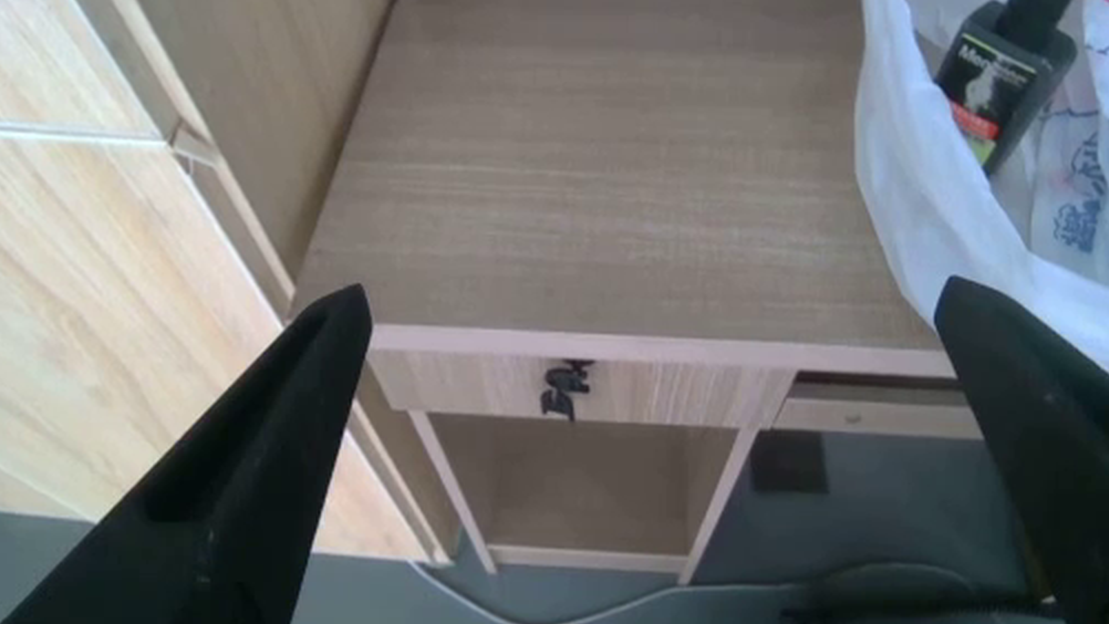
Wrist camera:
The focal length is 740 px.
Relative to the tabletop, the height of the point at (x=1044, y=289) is 9 cm.
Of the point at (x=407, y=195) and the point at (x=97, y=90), the point at (x=97, y=90) is higher.
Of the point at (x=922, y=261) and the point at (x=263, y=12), the point at (x=922, y=261) is lower.
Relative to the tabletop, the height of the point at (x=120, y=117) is 12 cm.
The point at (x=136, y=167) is 9 cm above the tabletop.
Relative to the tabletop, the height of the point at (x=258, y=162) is 5 cm.
